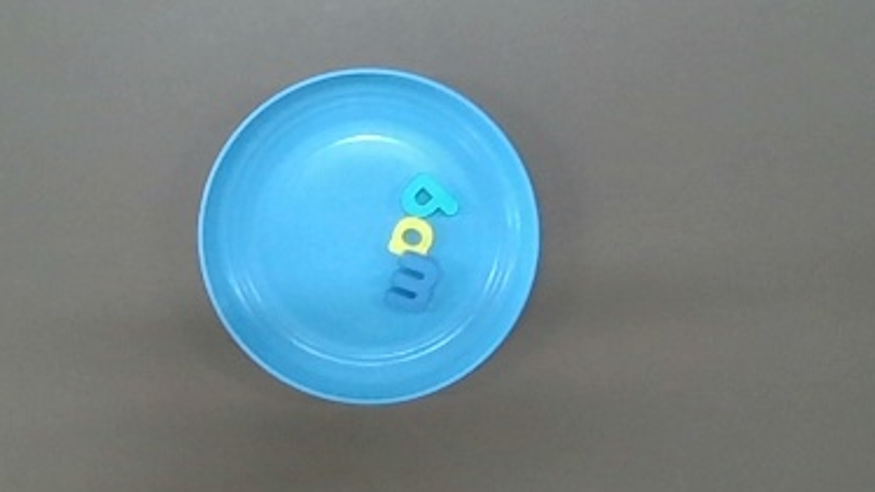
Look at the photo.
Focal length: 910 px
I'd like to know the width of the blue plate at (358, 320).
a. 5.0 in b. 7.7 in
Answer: b.
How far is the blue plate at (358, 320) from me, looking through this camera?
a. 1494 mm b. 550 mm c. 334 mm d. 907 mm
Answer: b.
